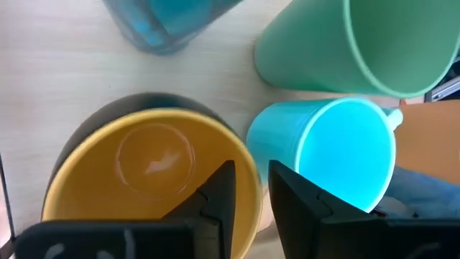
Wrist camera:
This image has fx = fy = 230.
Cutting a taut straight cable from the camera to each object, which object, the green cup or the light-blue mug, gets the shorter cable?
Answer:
the green cup
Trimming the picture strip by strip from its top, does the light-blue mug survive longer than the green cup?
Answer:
yes
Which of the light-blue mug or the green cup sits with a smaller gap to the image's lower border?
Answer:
the light-blue mug
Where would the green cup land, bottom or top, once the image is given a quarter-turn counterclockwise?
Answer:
top
